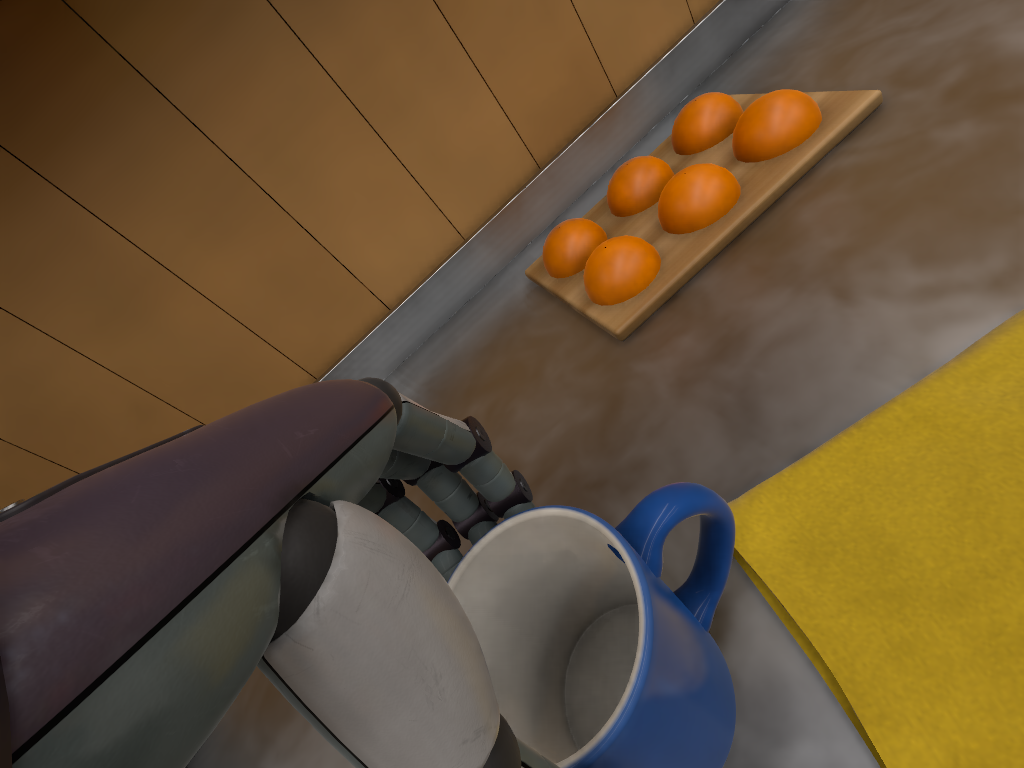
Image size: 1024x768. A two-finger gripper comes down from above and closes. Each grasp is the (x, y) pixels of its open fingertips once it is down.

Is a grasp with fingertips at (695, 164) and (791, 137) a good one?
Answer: No

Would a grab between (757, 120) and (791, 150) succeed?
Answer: Yes

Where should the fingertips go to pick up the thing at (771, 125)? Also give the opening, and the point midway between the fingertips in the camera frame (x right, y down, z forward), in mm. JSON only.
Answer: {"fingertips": [[725, 146], [828, 118]], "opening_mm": 86, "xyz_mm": [235, -226, 444]}

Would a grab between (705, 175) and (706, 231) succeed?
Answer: Yes

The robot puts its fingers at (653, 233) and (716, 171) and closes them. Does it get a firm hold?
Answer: Yes

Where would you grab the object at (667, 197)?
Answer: [[651, 222], [747, 186]]

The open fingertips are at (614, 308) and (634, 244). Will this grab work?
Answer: Yes

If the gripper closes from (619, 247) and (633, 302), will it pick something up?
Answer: Yes

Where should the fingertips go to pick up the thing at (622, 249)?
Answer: [[578, 291], [662, 243]]

